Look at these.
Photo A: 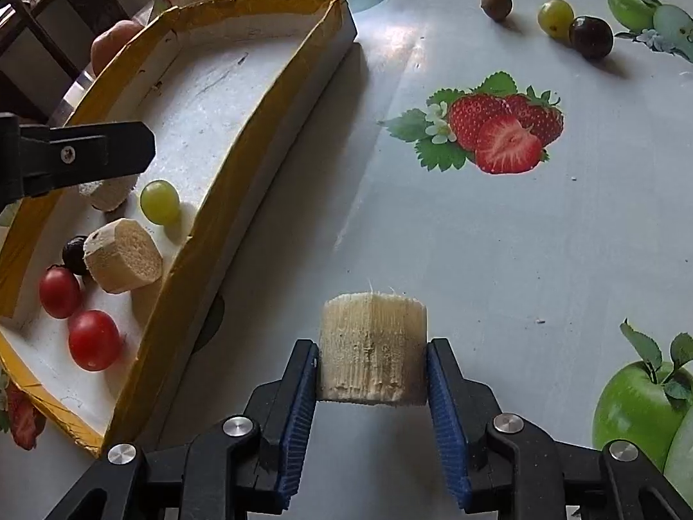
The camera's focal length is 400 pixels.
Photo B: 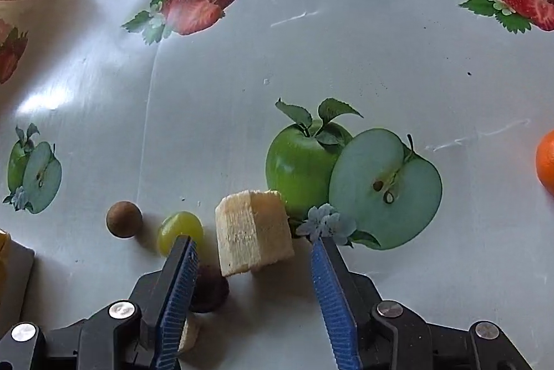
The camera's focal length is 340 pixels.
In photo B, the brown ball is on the left.
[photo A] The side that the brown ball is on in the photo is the right.
